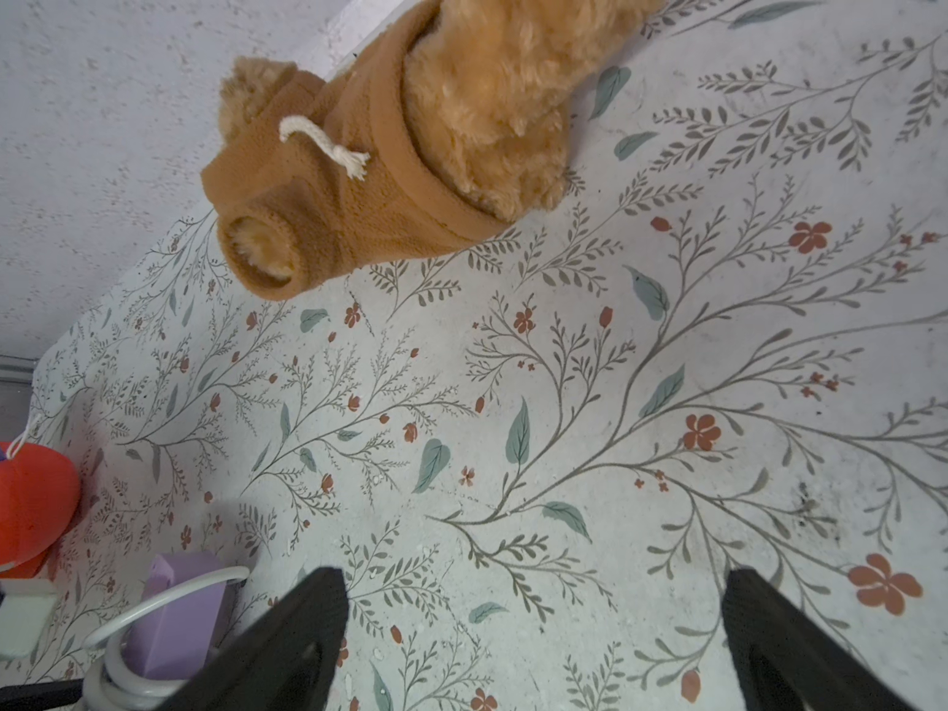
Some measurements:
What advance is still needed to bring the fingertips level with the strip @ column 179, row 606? About 10.5 centimeters
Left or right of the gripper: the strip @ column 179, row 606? Left
